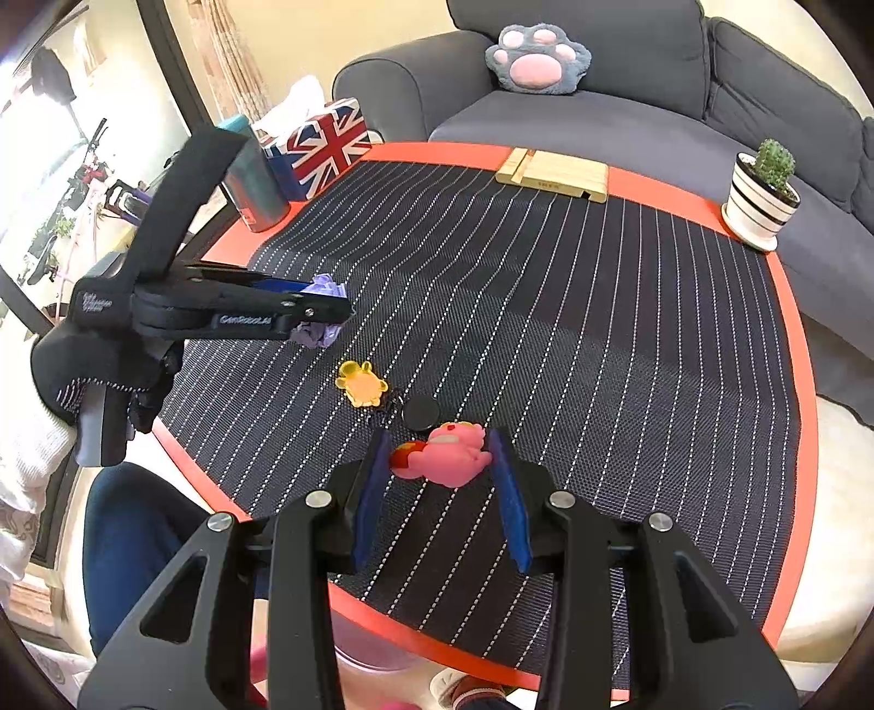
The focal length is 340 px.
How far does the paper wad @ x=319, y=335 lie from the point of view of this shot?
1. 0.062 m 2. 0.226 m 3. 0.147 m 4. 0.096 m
2. 0.226 m

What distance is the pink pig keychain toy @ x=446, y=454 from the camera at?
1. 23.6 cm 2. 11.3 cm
2. 11.3 cm

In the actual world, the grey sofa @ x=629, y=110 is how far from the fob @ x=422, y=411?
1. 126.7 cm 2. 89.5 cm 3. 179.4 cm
2. 89.5 cm

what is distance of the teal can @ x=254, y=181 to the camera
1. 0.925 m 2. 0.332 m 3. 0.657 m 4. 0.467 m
2. 0.332 m

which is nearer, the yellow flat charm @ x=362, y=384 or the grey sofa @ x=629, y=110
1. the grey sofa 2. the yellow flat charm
2. the yellow flat charm

